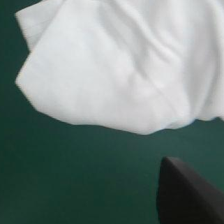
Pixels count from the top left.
fingers to the T-shirt at (155, 57) how far
Give it in mm. Tell me briefly.

My estimate: 125 mm.

